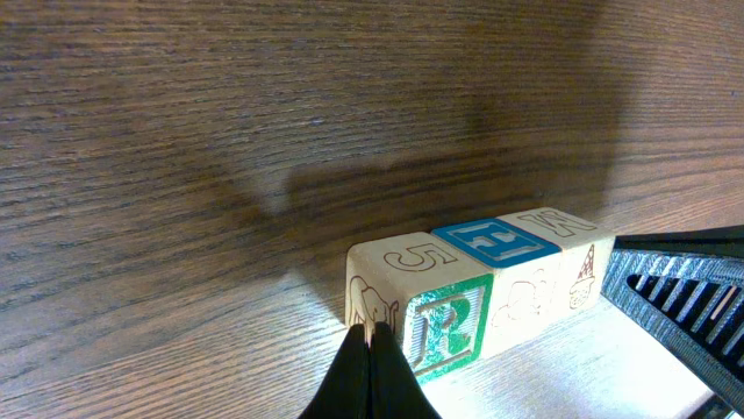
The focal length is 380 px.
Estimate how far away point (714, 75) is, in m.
0.20
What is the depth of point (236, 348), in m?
0.10
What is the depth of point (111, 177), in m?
0.08
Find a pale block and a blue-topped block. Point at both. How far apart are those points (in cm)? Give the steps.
Pale block: at (420, 285), depth ≈ 9.4 cm
Blue-topped block: at (489, 239), depth ≈ 12.1 cm
Difference in the image plane ≈ 2.8 cm
Depth difference = 12.1 - 9.4 = 2.7 cm
Total distance = √(difference in the image plane² + depth difference²) = √(2.8² + 2.7²) = 3.9 cm
